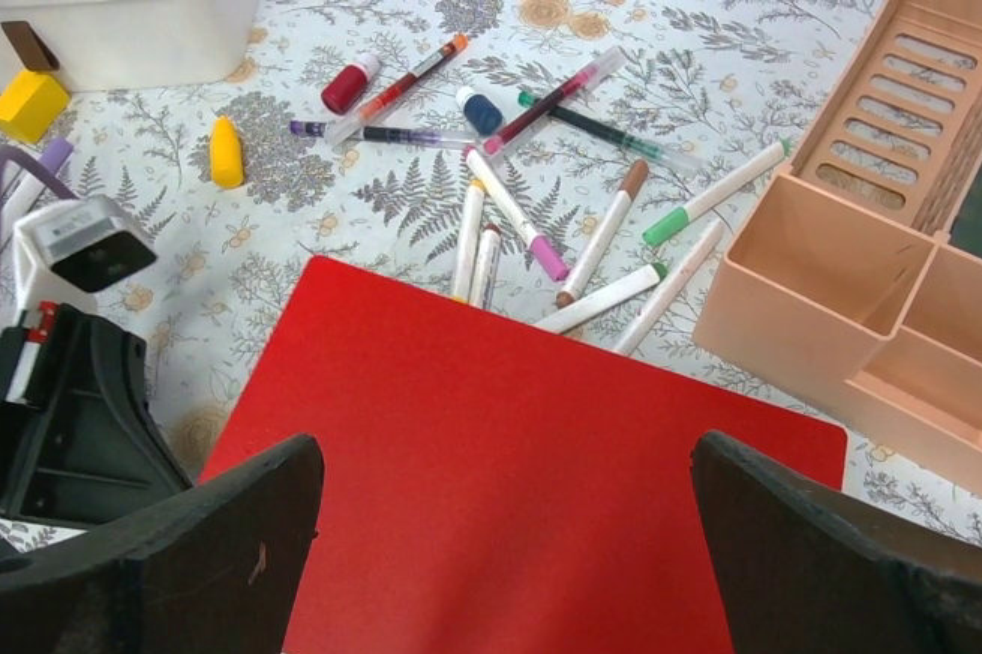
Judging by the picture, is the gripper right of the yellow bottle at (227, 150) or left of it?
Right
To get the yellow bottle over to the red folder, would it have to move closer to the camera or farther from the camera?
Closer
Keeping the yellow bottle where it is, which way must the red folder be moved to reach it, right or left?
Left
